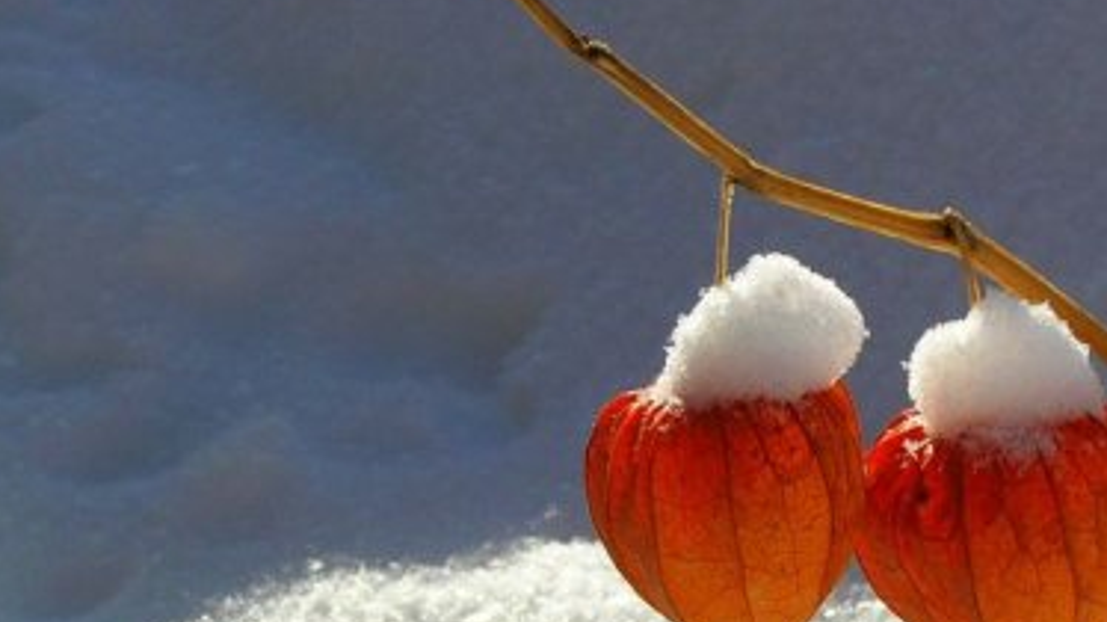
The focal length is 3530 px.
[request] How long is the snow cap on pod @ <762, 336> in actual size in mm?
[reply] 34
